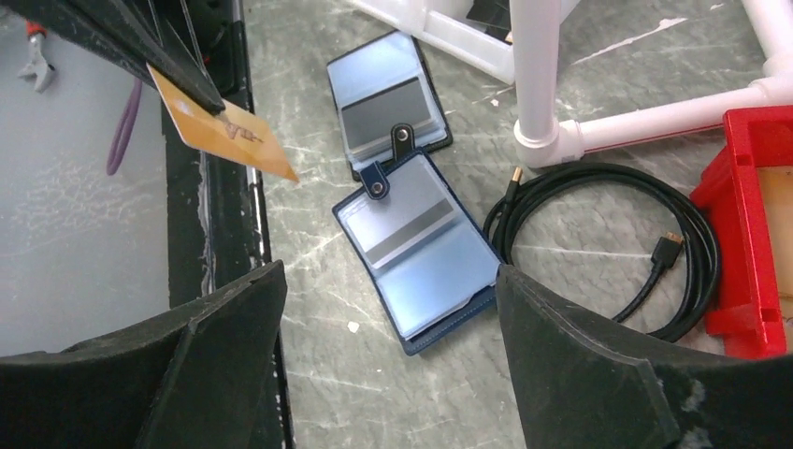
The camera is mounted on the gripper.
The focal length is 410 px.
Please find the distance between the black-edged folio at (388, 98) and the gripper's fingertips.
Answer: 29.2 centimetres
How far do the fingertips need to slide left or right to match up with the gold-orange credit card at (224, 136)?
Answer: left: 8.7 centimetres
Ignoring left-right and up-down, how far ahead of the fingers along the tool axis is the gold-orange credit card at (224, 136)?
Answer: 8.7 centimetres
